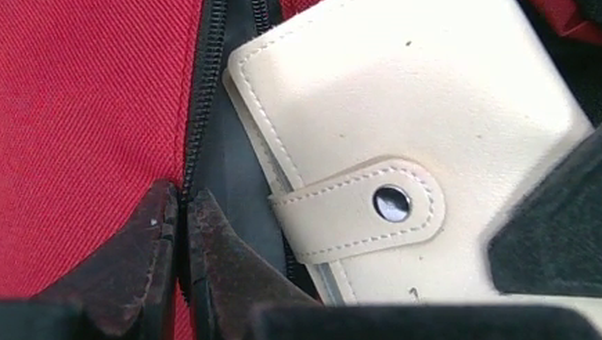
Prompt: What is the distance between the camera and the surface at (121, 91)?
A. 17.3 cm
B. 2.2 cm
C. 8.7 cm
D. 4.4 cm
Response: A. 17.3 cm

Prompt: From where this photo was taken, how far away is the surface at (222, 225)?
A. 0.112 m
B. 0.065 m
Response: A. 0.112 m

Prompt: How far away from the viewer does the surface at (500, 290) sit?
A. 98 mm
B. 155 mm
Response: B. 155 mm

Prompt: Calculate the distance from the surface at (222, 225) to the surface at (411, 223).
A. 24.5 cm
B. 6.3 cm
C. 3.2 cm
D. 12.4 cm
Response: B. 6.3 cm

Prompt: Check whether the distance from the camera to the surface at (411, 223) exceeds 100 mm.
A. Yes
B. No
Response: A. Yes

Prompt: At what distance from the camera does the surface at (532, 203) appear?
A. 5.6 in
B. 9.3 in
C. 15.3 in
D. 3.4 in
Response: A. 5.6 in

